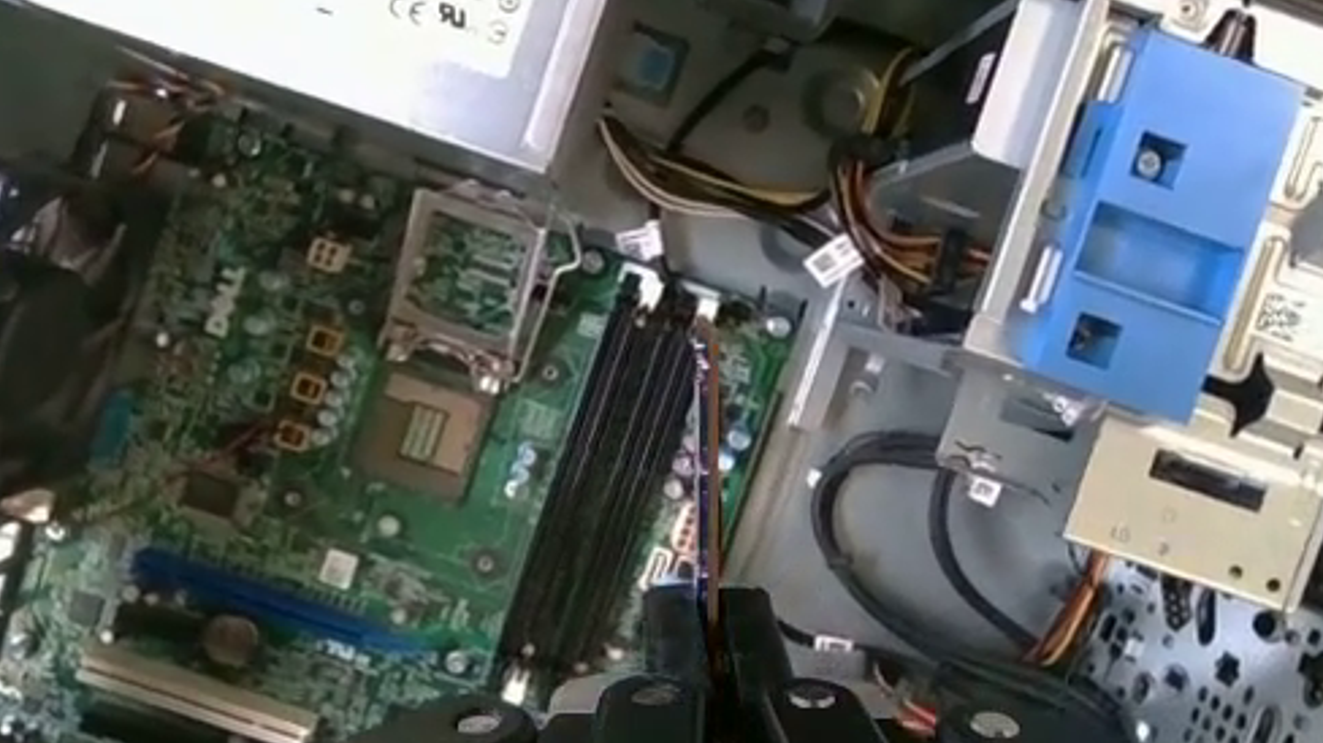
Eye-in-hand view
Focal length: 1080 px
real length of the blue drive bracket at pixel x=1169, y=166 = 8.1 cm
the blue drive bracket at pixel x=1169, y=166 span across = 4.5 cm
